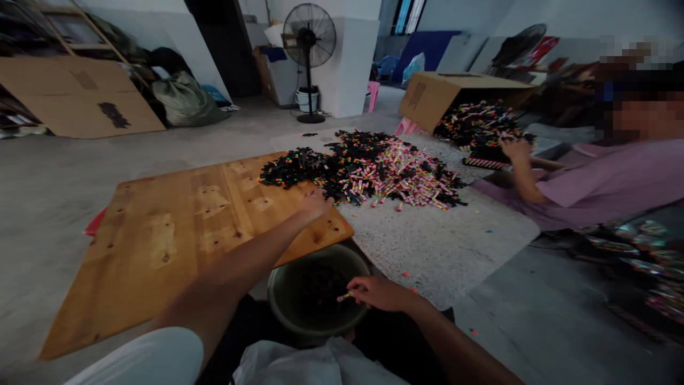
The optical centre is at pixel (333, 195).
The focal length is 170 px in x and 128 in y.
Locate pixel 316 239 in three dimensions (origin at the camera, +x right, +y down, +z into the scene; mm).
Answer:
(-51, 173, 499)

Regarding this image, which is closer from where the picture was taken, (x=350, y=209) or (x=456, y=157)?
(x=350, y=209)

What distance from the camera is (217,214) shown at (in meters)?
0.57

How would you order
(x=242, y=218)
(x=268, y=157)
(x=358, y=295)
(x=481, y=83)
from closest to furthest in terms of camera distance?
1. (x=358, y=295)
2. (x=242, y=218)
3. (x=268, y=157)
4. (x=481, y=83)

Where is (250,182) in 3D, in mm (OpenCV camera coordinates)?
(-344, -68, 693)

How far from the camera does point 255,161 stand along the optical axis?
800 millimetres

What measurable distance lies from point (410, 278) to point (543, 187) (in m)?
0.71

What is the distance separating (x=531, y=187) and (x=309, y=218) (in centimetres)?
89.2

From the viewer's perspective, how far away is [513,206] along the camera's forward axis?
2.593ft

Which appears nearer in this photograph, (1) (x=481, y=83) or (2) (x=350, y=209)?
(2) (x=350, y=209)

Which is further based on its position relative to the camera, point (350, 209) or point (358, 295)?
point (350, 209)

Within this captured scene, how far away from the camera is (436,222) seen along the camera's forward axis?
594 millimetres

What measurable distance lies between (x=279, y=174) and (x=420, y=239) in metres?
0.61

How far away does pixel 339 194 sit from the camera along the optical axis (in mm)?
642

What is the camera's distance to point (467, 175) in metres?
0.83

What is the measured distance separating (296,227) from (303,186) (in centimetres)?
30.8

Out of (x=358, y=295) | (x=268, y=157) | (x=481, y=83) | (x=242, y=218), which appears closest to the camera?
(x=358, y=295)

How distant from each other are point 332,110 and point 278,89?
0.99m

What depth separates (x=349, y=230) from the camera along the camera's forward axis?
52.8 centimetres

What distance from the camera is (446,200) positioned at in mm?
672

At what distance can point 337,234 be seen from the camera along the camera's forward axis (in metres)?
0.52

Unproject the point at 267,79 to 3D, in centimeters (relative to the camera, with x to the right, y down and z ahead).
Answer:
(-110.1, -254.8, 280.2)

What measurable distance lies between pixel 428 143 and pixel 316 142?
705 mm
